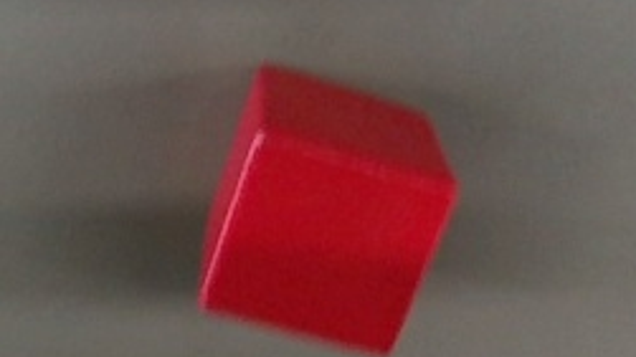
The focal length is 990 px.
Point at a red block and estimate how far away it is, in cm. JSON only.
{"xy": [338, 193], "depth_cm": 22.7}
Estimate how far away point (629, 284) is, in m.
0.295
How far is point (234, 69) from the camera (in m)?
0.267
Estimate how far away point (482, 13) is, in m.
0.264
